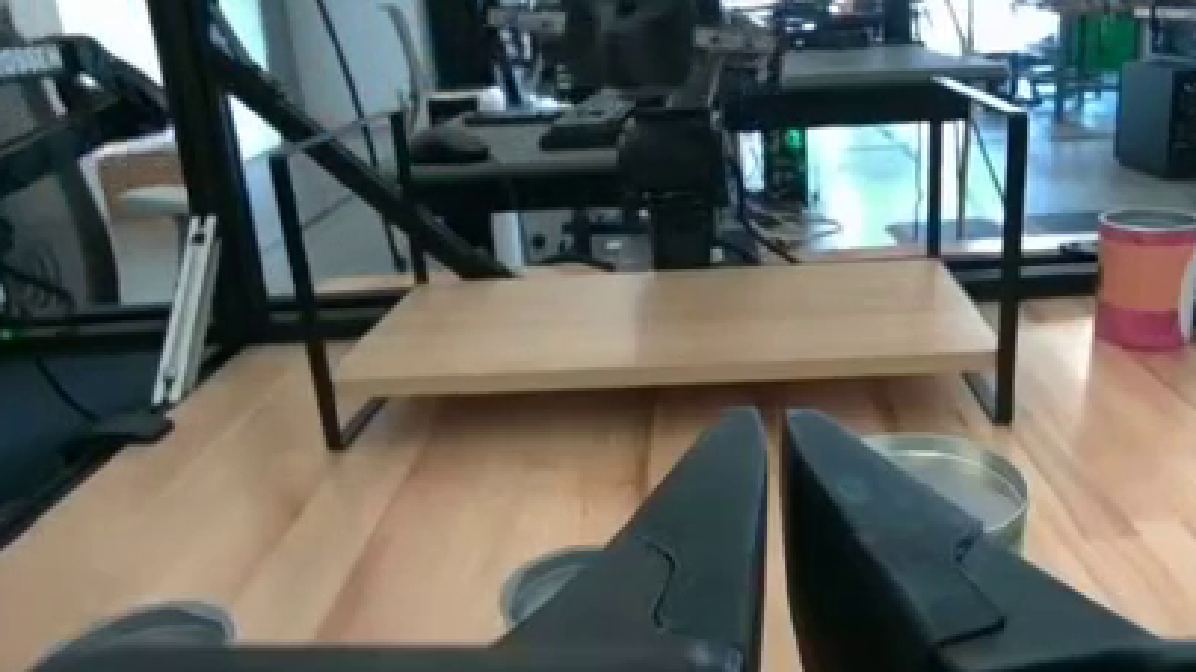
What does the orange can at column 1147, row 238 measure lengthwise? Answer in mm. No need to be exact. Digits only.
96
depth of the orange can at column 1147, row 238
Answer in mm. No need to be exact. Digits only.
652
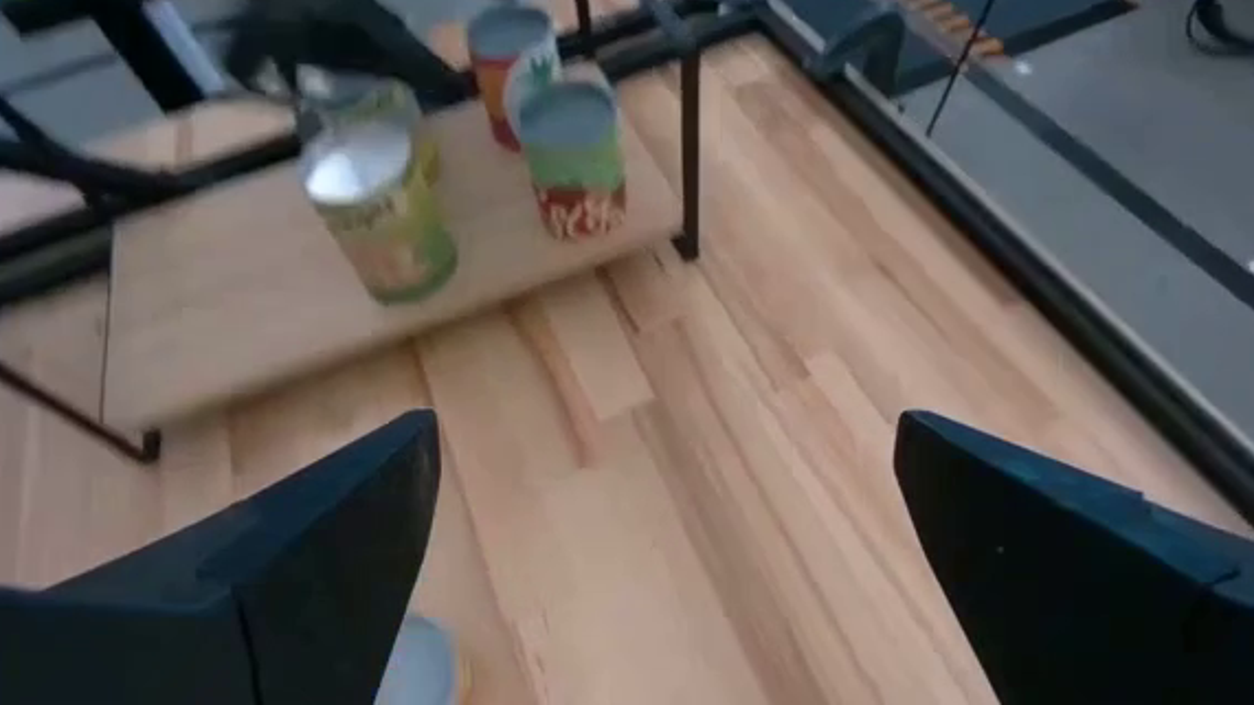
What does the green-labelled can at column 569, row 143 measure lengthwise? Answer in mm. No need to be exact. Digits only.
99
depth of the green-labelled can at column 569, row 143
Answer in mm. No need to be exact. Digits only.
422
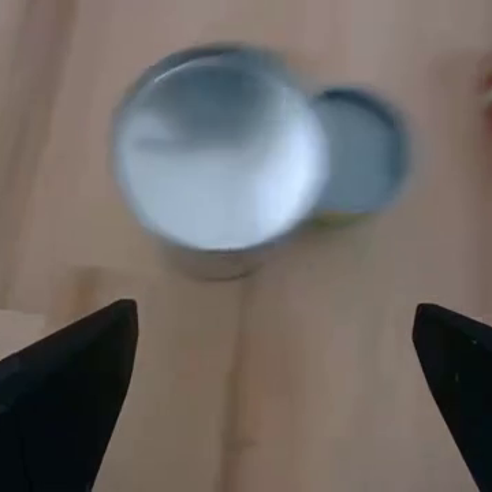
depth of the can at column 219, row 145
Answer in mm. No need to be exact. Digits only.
136
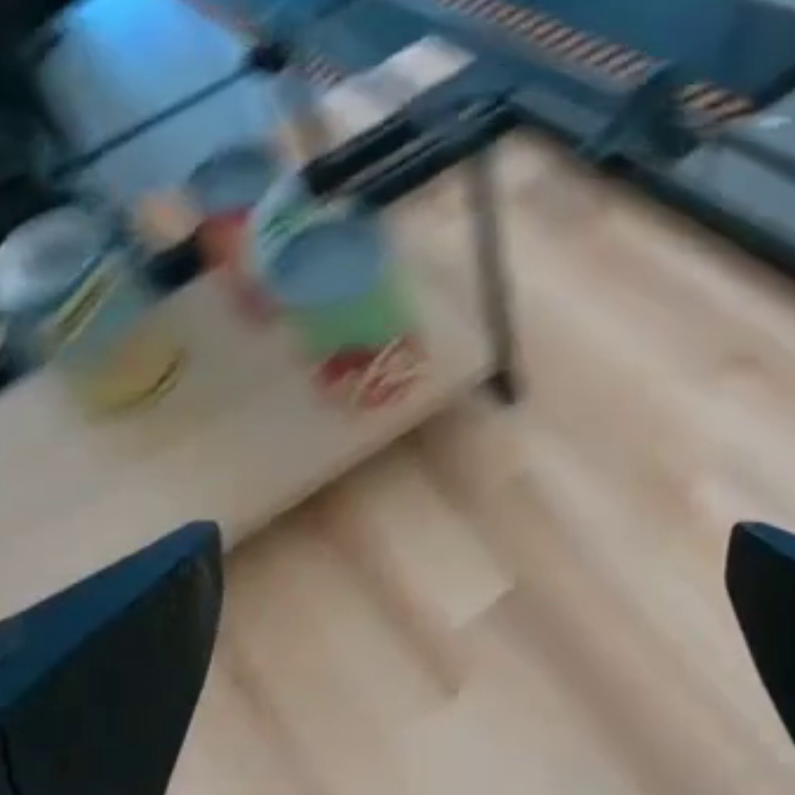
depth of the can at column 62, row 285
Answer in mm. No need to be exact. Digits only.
386
